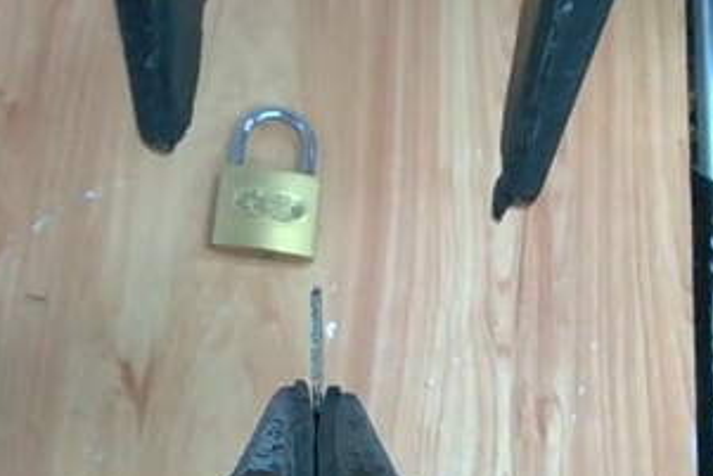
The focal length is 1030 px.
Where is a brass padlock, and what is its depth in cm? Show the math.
Pixel: (264, 211)
Edge pixels: (222, 174), (318, 187)
Span in pixels = √((318 - 222)² + (187 - 174)²) = 97 px
Physical span ≈ 3.5 cm
Depth = focal length × physical span / span in pixels = 1030 × 3.5 / 97 = 37.2 cm
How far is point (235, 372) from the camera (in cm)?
35.8
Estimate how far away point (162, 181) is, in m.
0.374
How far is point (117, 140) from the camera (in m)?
0.376
